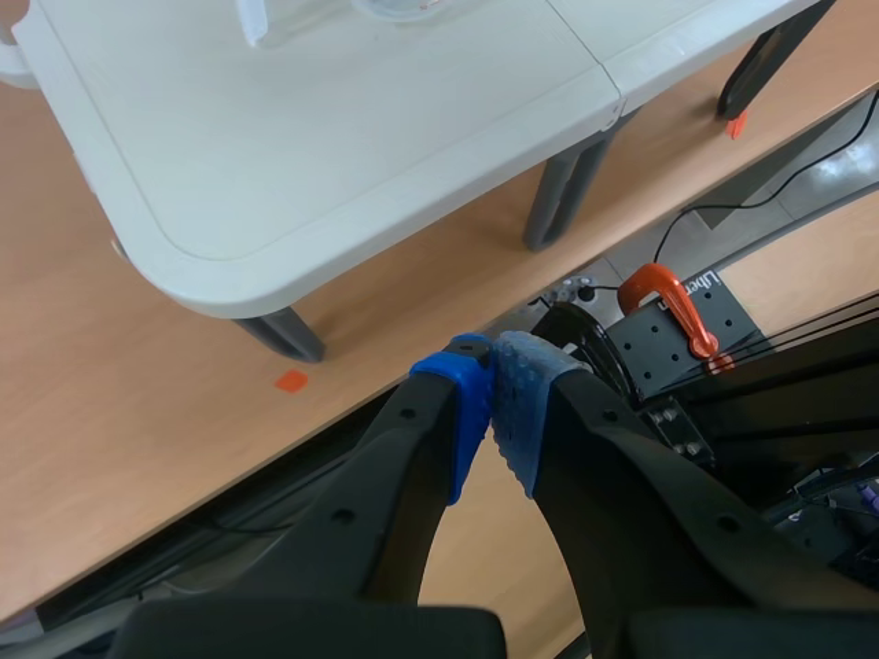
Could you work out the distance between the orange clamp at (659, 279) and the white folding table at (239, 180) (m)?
0.357 metres
